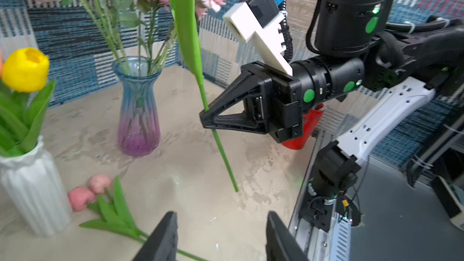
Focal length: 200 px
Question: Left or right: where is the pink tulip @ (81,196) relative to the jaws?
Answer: Left

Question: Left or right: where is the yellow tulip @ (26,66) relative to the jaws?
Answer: Left

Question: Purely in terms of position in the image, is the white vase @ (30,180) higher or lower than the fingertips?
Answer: Higher

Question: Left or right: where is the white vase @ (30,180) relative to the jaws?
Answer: Left

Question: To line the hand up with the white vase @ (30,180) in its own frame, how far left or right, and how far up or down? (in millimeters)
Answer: 267 millimeters to the left, 118 millimeters down

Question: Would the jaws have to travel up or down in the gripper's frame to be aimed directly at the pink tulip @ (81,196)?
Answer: Down

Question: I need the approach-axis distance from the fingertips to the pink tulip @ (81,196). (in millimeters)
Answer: About 203 millimeters

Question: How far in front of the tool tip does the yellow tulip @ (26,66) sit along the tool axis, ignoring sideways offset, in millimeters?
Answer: About 124 millimeters

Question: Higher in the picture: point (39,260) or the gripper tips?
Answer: The gripper tips

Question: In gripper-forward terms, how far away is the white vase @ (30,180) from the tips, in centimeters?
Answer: About 14.1 centimeters

